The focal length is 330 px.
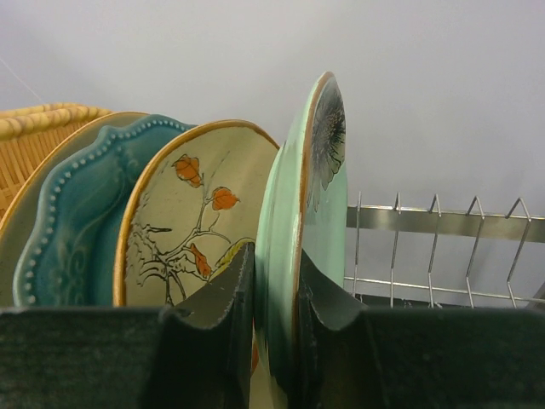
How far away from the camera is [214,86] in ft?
1.328

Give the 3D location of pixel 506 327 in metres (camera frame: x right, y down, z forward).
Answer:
(0.023, 0.012, 0.033)

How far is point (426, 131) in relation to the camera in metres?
0.383

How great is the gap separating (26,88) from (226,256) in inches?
18.98

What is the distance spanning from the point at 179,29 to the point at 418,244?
0.438 metres

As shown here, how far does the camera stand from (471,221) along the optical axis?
0.900 ft

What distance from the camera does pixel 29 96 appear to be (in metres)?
0.481

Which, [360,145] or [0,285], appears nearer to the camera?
[0,285]

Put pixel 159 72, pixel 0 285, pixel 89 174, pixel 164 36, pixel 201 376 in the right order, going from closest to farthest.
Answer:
pixel 201 376
pixel 0 285
pixel 89 174
pixel 164 36
pixel 159 72

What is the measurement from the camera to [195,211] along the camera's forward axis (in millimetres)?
166

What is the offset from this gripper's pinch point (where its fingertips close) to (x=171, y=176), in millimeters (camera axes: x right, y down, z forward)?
(-46, -34, 3)

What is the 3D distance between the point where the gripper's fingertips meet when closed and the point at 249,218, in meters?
0.054

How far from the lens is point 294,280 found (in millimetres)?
98

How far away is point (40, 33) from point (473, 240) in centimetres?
63.8

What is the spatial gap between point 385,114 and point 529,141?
15.9 cm

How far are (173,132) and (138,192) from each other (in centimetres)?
7.6

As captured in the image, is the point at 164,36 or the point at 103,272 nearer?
the point at 103,272

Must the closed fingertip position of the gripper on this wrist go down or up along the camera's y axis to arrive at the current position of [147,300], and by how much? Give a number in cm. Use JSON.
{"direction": "down", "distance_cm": 1.8}

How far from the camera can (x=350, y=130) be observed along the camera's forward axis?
405mm

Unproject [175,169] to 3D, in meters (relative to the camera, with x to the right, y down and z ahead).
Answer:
(-0.046, -0.018, 0.154)

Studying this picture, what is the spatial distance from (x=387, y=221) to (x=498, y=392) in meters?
0.277

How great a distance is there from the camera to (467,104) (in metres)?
0.352

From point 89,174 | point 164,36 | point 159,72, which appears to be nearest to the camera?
point 89,174

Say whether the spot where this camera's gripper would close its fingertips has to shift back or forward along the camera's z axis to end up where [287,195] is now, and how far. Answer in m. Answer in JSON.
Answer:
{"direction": "back", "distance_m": 0.043}

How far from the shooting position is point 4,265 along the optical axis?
124 millimetres

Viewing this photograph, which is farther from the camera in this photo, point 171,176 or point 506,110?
point 506,110

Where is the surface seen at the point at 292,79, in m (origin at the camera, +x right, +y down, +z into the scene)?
(0.019, -0.146, 0.377)
